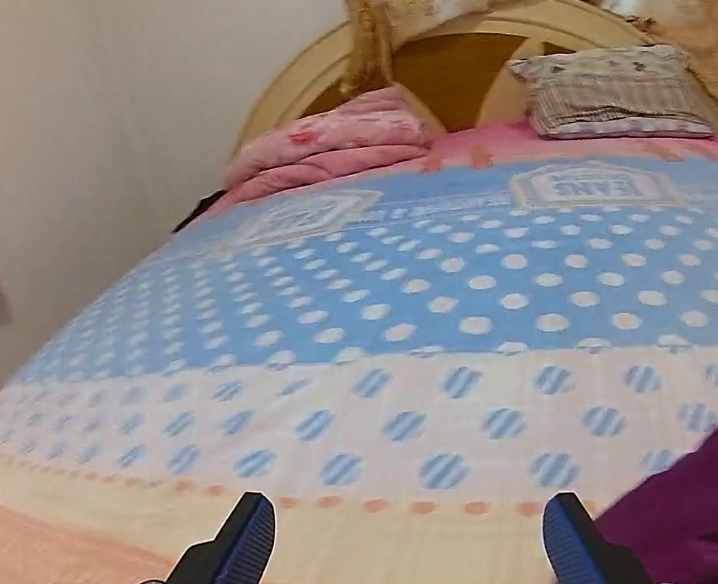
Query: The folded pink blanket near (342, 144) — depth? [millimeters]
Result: 1223 mm
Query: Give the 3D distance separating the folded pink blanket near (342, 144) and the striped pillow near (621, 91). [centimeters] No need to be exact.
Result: 82 cm
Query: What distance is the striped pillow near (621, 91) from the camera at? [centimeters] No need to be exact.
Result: 111 cm
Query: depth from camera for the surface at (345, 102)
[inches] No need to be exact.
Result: 63 in
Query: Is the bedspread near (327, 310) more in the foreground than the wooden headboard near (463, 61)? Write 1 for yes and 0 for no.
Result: 1
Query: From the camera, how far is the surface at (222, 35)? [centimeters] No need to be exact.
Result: 162 cm
